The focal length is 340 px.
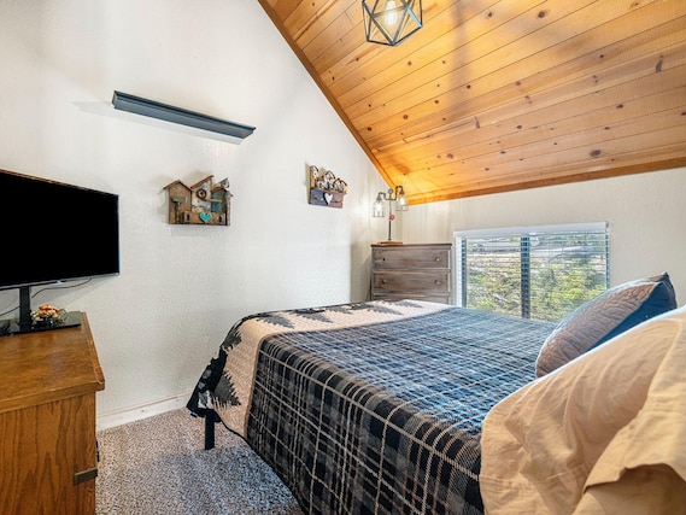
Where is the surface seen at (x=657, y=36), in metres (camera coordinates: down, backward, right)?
(-1.11, -1.81, 1.57)

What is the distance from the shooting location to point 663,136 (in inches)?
87.0

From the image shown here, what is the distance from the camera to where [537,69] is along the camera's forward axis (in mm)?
2186

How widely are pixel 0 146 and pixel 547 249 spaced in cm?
364

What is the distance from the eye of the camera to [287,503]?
1.46m

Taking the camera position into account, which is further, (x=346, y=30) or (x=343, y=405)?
(x=346, y=30)

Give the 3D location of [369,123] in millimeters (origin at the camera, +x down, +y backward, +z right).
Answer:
(-1265, -3261, 242)

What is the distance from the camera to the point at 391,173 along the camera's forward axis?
12.2 feet

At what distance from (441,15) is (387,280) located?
6.76ft

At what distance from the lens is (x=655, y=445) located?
0.42m

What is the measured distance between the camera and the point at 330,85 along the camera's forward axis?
123 inches

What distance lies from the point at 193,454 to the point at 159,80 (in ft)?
7.59

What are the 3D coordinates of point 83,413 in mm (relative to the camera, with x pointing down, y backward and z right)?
(380, -807, -635)

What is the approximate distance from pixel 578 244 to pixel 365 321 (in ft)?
6.21

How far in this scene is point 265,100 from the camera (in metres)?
2.77

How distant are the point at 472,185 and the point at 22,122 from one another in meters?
3.25

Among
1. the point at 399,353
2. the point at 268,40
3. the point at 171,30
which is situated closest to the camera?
the point at 399,353

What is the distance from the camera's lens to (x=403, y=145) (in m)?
3.25

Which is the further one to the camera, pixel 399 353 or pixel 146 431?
pixel 146 431

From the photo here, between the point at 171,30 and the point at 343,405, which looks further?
the point at 171,30

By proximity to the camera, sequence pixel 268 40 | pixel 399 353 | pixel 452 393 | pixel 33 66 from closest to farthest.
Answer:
pixel 452 393
pixel 399 353
pixel 33 66
pixel 268 40

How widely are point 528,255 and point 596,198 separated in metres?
0.62

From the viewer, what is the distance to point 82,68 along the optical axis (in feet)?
6.38
